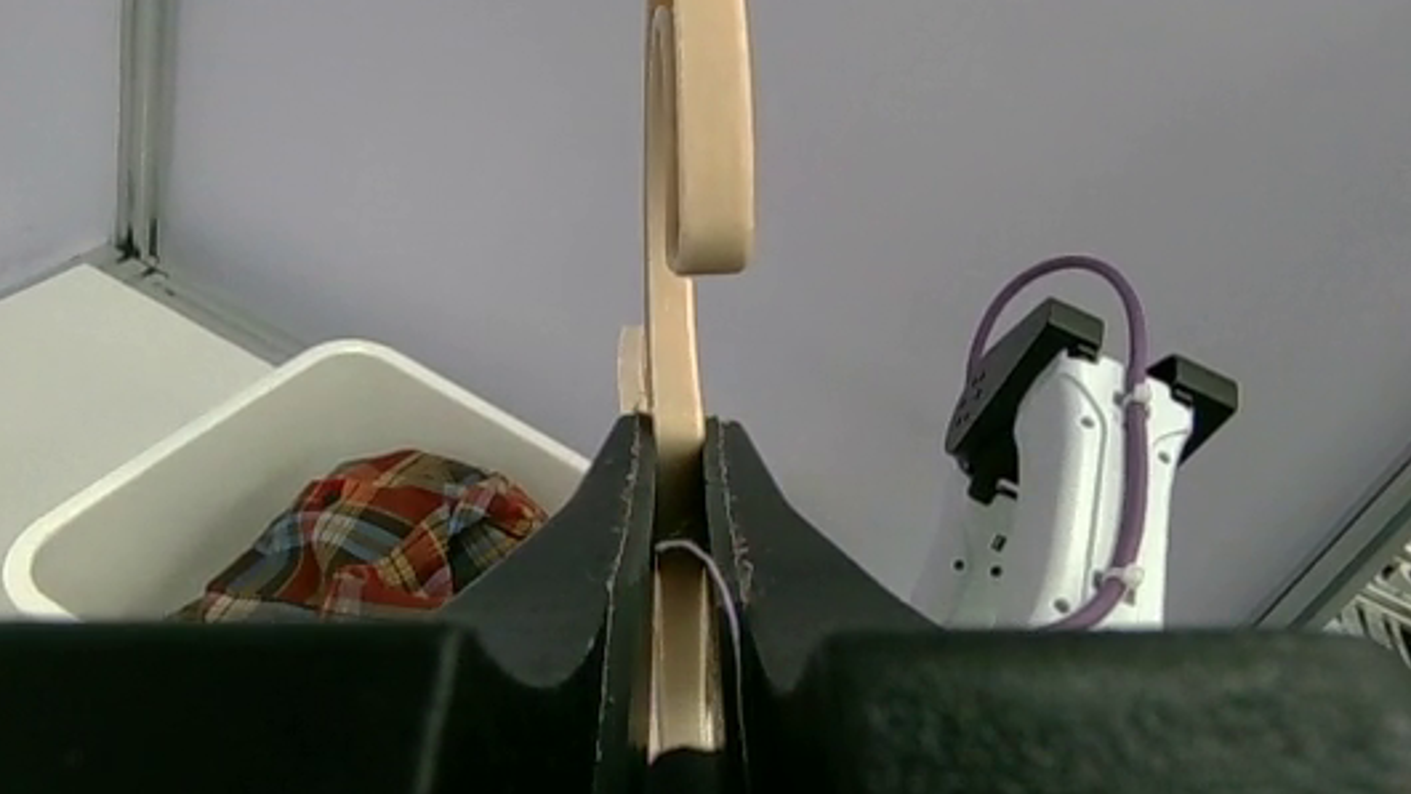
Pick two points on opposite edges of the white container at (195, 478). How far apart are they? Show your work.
Real size: about 27.5 cm
Edges: (16, 540), (500, 410)
Size in the image = sqrt((500 - 16)^2 + (540 - 410)^2) = 501 px
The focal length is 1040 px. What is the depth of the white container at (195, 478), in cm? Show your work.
Distance = focal length * real size / size in the image = 1040 * 27.5 / 501 = 57.1 cm
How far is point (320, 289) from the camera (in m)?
0.95
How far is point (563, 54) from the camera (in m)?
0.76
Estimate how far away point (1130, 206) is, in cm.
66.1
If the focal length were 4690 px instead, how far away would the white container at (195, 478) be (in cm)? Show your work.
Distance = focal length * real size / size in the image = 4690 * 27.5 / 501 = 257.4 cm
